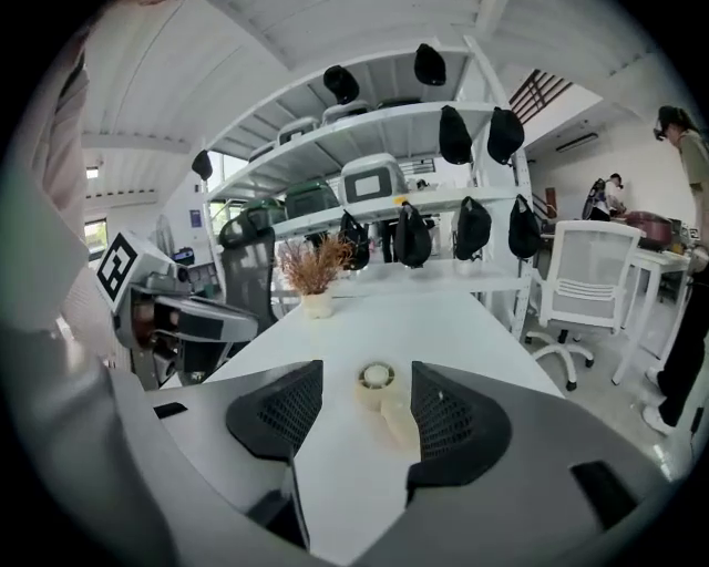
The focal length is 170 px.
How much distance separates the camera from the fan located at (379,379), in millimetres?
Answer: The fan located at (379,379) sits about 203 millimetres away.
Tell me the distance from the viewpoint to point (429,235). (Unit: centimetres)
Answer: 64.9 centimetres from the camera.
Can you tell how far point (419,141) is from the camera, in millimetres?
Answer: About 824 millimetres.
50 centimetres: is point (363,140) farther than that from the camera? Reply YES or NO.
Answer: YES
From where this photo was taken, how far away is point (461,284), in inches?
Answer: Approximately 27.7 inches.
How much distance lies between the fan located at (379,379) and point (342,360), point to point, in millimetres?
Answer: Just about 128 millimetres.
